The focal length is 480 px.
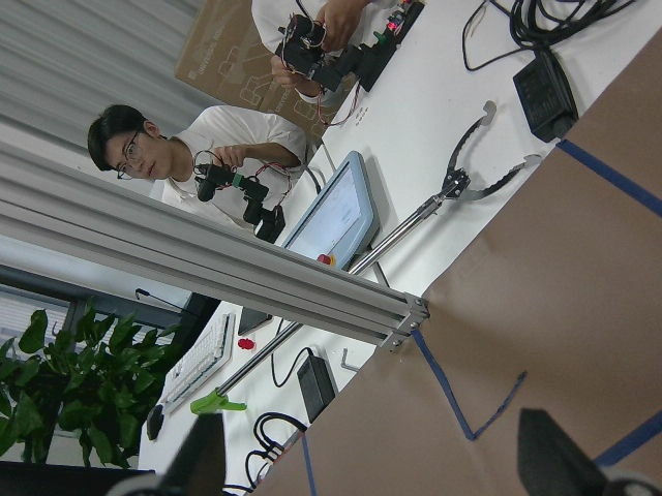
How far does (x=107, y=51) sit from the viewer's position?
9.624 feet

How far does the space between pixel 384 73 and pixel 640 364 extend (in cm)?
79.2

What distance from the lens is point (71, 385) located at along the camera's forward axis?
263.7cm

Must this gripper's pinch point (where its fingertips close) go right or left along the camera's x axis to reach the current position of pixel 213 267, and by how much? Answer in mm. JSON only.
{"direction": "left", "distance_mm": 115}

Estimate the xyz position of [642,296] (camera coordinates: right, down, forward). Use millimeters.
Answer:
(222, 35, 344)

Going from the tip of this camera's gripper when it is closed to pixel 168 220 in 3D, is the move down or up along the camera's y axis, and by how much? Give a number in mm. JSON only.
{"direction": "up", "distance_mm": 80}

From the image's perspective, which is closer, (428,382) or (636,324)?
(636,324)

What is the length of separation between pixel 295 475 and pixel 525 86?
1.887 ft

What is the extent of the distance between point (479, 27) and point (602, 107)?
40.3 cm

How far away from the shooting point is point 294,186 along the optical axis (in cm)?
119.5

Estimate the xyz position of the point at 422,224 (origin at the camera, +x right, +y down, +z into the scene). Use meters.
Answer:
(0.132, -0.034, 0.710)

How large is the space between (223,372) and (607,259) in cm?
96.3

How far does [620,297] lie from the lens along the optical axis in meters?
0.358

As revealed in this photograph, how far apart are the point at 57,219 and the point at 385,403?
1.218 feet

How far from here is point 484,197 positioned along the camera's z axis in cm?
60.8

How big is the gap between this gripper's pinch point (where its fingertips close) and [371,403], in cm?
41.2

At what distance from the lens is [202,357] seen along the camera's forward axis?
124.1cm

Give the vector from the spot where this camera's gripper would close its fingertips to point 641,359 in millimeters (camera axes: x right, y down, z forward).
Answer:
(202, 19, 171)

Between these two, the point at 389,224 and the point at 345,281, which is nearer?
the point at 345,281

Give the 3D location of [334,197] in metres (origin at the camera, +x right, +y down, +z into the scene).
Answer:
(0.003, -0.095, 0.909)

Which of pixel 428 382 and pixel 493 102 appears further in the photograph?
pixel 493 102

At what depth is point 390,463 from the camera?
1.638 feet

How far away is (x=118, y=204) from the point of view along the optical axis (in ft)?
1.215

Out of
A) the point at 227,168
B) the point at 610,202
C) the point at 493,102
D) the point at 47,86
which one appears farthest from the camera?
the point at 47,86

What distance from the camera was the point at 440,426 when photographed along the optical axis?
18.09 inches

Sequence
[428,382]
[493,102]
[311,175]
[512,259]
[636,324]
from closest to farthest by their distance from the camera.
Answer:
[636,324], [512,259], [428,382], [493,102], [311,175]

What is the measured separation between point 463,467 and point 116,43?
3.219m
